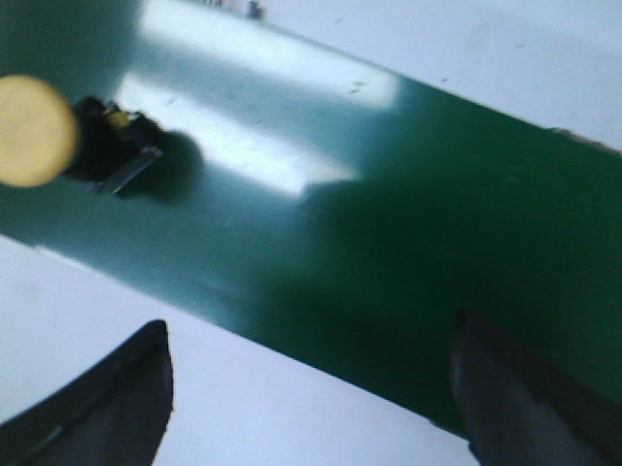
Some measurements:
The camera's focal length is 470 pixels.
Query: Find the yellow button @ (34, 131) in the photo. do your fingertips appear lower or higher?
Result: Lower.
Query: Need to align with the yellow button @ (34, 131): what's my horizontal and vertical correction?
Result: Left: 92 millimetres, up: 43 millimetres.
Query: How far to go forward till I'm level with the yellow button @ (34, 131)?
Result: 62 millimetres.
